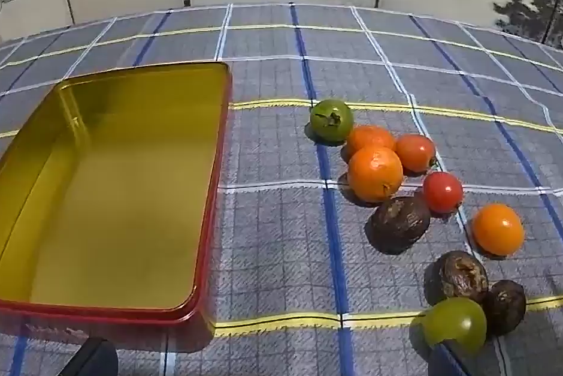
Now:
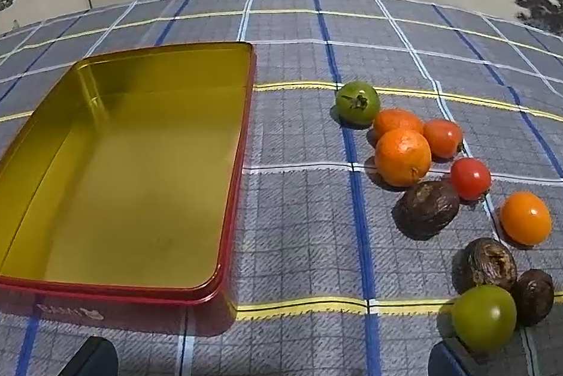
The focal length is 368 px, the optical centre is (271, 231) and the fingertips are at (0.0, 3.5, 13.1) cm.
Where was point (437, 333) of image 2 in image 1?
[409, 345]
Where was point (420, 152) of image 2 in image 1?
[391, 168]
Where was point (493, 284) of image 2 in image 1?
[463, 296]
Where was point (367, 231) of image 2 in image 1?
[340, 248]
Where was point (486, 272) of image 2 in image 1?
[456, 285]
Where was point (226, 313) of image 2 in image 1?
[205, 331]
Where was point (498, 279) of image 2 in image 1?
[468, 291]
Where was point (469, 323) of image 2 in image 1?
[441, 335]
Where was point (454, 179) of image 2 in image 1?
[426, 193]
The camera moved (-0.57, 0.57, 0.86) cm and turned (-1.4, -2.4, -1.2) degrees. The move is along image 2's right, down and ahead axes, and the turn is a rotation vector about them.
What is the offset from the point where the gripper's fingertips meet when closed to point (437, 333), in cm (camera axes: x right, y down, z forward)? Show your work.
In image 1: (409, 345)
Lens distortion: too large to triangulate
Estimated depth ≈ 18.6 cm
Right of the camera ≈ 9.3 cm
Down from the camera ≈ 5.7 cm
Offset = (right, down, depth) - fingertips = (9.3, 5.7, 18.6) - (0.0, 3.5, 13.1) = (9.3, 2.2, 5.5) cm
Would the fingertips close on that exact spot? no
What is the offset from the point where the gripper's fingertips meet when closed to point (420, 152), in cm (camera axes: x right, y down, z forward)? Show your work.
In image 1: (391, 168)
Lens distortion: too large to triangulate
Estimated depth ≈ 22.6 cm
Right of the camera ≈ 9.9 cm
Down from the camera ≈ -5.2 cm
Offset = (right, down, depth) - fingertips = (9.9, -5.2, 22.6) - (0.0, 3.5, 13.1) = (9.9, -8.7, 9.5) cm
Would the fingertips close on that exact spot? no
